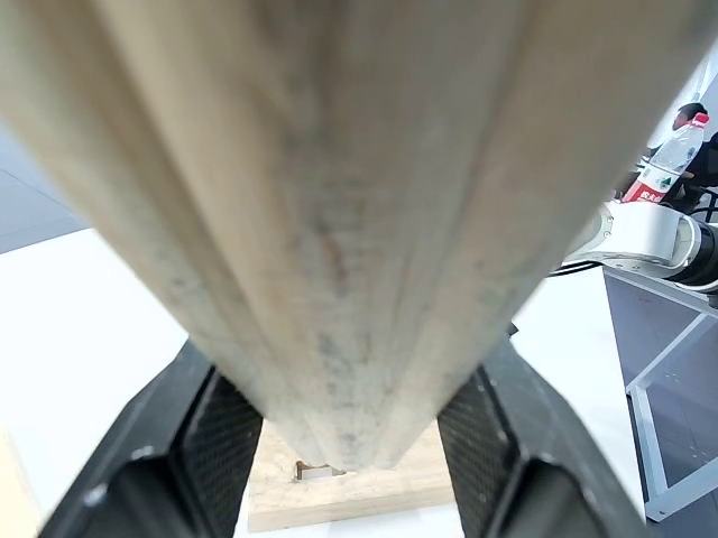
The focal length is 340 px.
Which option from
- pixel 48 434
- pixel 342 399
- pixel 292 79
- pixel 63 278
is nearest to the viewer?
pixel 292 79

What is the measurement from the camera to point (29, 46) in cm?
2.9

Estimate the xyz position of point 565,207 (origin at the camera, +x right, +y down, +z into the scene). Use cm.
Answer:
(2.3, -0.9, 3.8)

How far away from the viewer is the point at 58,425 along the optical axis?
10.21 inches

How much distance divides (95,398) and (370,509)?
9.52 inches

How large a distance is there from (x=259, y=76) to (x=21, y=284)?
18.77 inches

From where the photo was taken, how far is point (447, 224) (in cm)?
3.9

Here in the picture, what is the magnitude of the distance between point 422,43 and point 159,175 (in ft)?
0.095

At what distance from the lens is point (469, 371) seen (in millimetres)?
62

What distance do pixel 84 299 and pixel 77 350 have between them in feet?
0.235

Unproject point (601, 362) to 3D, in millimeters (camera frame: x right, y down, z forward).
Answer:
(325, 102, 456)

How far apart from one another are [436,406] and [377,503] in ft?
0.772

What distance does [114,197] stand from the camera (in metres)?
0.038

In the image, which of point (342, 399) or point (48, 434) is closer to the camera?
point (342, 399)

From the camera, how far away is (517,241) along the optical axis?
0.131 ft

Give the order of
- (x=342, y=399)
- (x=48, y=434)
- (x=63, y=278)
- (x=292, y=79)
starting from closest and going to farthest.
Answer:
(x=292, y=79) → (x=342, y=399) → (x=48, y=434) → (x=63, y=278)

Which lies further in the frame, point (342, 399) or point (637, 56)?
point (342, 399)

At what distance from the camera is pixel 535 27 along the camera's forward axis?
28mm

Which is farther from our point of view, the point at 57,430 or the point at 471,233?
the point at 57,430

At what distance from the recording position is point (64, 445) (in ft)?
0.819

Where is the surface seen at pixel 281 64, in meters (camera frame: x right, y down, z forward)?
(-0.006, -0.018, 0.028)

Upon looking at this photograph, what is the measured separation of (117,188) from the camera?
0.037 metres

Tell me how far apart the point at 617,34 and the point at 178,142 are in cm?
4.1
